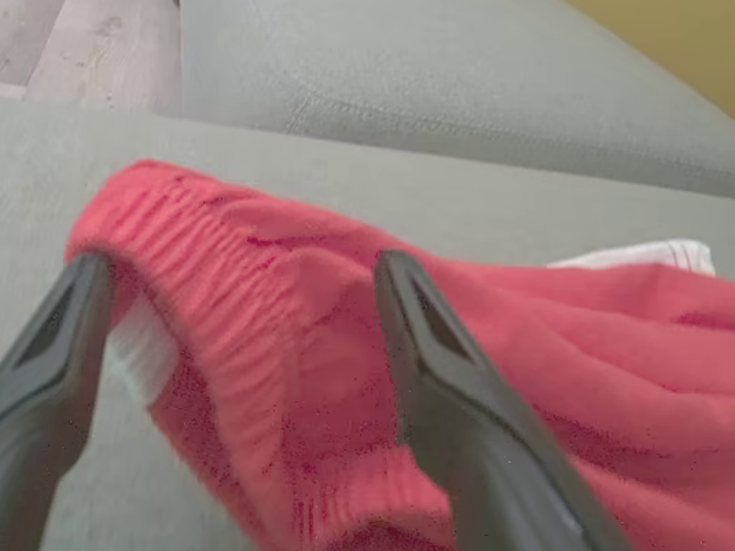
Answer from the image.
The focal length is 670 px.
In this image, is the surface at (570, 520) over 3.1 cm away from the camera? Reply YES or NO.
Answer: YES
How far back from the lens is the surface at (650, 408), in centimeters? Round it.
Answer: 20 cm
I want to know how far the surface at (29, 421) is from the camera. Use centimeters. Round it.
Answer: 7 cm
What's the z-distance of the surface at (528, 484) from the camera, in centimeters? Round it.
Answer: 7 cm
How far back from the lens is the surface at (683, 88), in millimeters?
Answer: 822 mm
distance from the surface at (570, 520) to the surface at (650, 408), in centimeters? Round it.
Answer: 14 cm
